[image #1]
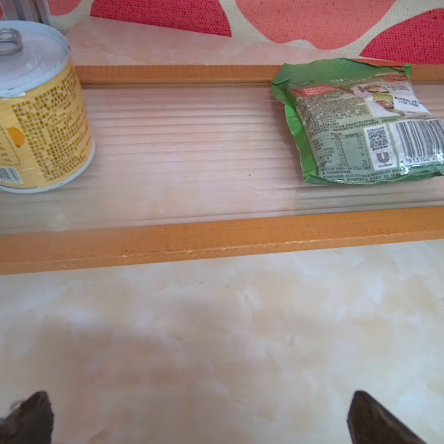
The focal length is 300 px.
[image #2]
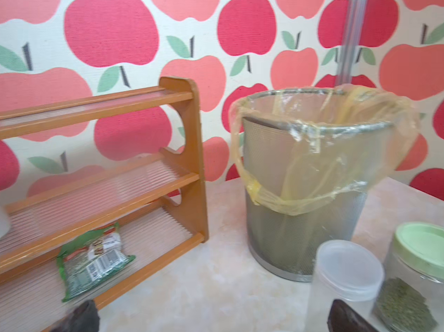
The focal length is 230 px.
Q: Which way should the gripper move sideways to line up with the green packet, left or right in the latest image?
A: left
